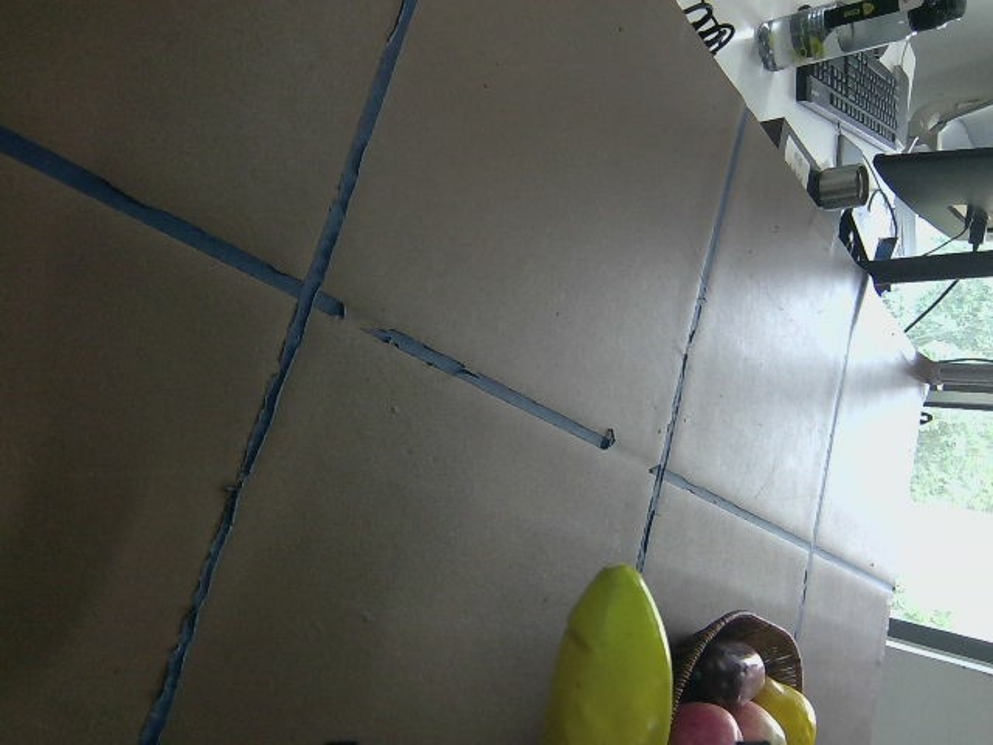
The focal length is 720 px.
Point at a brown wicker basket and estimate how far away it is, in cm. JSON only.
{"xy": [773, 643], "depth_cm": 78.2}
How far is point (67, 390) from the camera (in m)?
0.32
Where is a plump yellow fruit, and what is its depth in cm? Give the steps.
Location: (612, 686)
Edges: (559, 654), (669, 654)
Apparent span = 669 − 559 = 110 px
Actual span ≈ 3.0 cm
Depth = focal length × actual span ÷ apparent span = 720 × 3.0 ÷ 110 = 19.6 cm
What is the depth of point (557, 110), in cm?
54.0
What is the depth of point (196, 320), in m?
0.35
